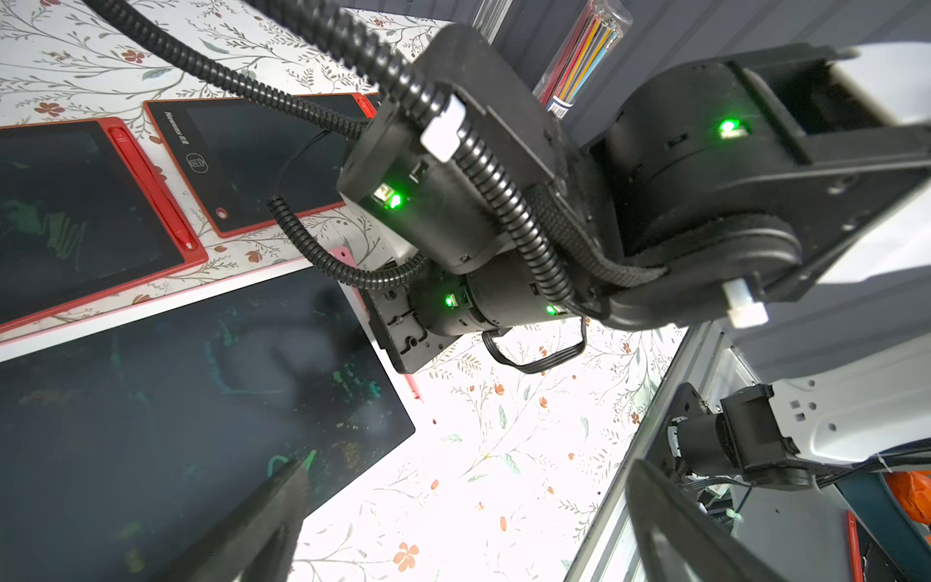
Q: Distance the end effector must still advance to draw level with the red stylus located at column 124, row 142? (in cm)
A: 22.2 cm
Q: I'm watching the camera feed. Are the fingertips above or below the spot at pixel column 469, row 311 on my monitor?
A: below
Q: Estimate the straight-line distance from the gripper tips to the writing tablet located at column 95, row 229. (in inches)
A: 12.2 in
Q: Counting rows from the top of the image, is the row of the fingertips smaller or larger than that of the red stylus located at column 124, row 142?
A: larger
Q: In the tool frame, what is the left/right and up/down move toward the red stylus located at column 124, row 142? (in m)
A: 0.275 m to the left, 0.070 m up
